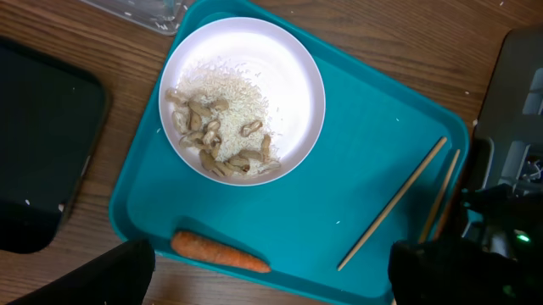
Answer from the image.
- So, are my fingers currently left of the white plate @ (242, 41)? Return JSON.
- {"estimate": false}
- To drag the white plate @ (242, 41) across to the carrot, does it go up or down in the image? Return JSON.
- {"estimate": "down"}
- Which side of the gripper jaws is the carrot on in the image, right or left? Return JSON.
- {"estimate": "left"}
